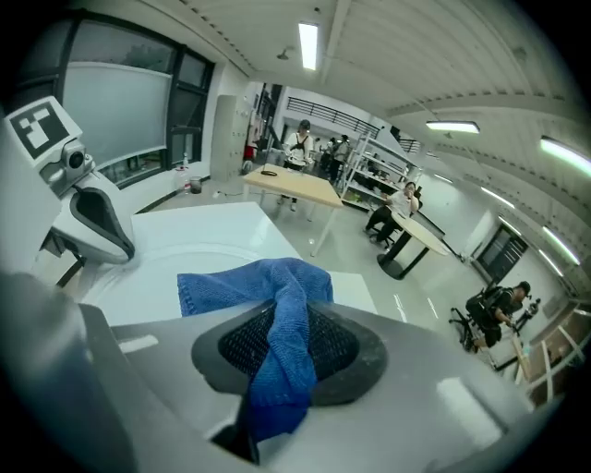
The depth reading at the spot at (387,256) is one hundred eighty-five centimetres.
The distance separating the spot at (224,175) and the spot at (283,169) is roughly one hundred sixty-three centimetres.
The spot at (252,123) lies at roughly three hundred thirteen centimetres from the camera.
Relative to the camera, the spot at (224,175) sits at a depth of two hundred sixty-nine centimetres.
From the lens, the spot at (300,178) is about one hundred sixty-five centimetres away.
